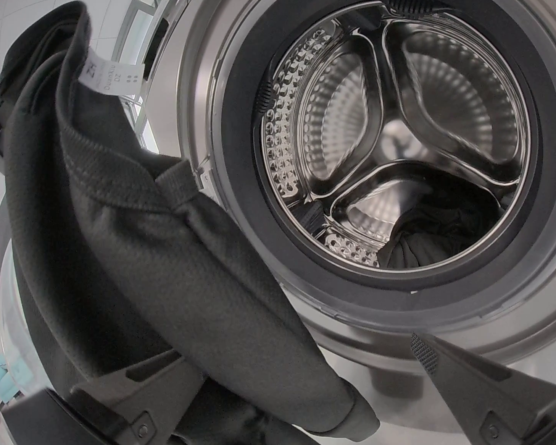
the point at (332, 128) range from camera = 16.7 in
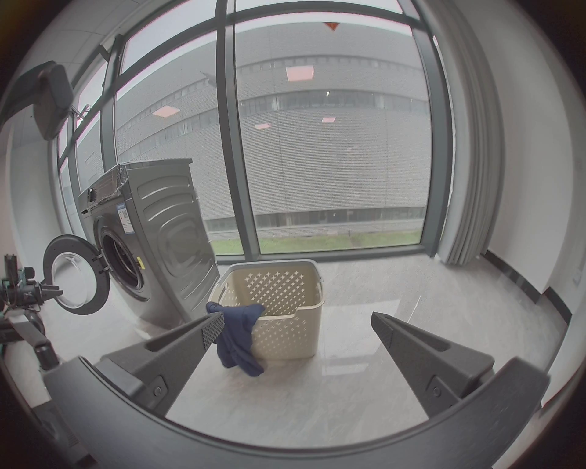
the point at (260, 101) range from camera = 34.9 in
